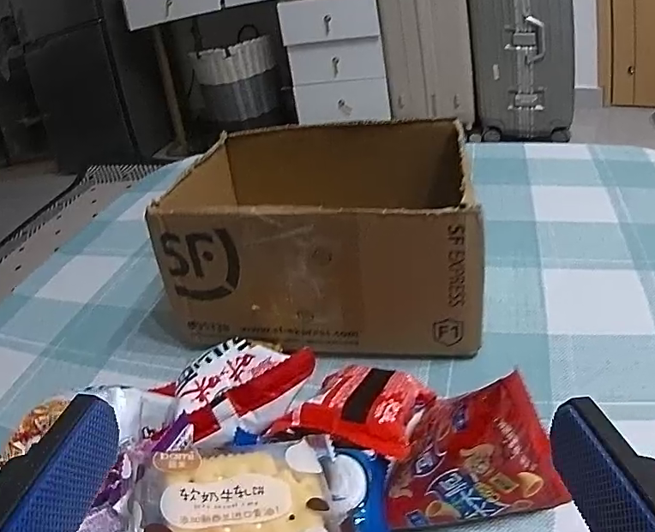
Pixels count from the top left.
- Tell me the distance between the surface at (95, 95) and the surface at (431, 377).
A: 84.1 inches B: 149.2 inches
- A: 84.1 inches
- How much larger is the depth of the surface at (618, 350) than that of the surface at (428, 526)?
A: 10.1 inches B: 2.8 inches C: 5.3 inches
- B: 2.8 inches
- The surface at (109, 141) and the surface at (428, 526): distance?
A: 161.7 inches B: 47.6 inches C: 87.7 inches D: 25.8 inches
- C: 87.7 inches
